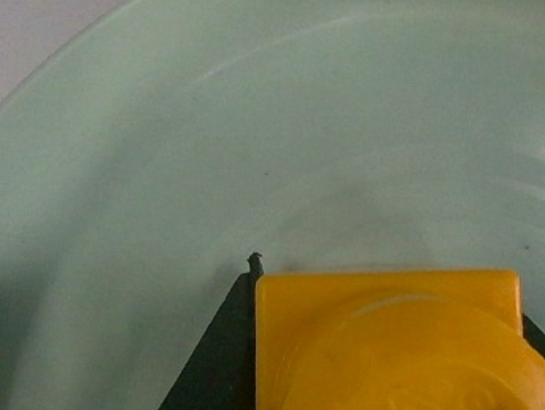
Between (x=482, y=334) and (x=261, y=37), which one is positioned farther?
(x=261, y=37)

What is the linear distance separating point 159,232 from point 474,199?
0.173ft

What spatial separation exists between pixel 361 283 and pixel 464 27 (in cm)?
5.4

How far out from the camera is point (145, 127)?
0.345 ft

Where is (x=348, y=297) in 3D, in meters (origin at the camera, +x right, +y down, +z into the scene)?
(0.009, 0.011, 0.079)

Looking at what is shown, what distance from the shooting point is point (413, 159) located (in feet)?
0.356

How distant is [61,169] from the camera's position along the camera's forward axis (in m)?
0.101

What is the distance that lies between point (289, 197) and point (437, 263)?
0.027 m

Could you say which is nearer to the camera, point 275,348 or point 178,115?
point 275,348

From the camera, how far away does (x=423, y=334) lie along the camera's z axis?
0.065m

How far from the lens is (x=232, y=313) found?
0.085 metres

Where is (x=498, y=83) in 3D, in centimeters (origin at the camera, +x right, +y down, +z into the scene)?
(3.9, -2.1, 10.8)

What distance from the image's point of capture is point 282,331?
76 millimetres

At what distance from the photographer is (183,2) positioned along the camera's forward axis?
3.90 inches

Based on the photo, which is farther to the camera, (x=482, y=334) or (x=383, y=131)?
(x=383, y=131)

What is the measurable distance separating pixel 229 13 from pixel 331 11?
0.68 inches

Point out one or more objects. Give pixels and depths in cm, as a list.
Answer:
- yellow block [394,394]: 6.2 cm
- pale green plate [417,45]: 10.7 cm

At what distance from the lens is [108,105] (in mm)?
101
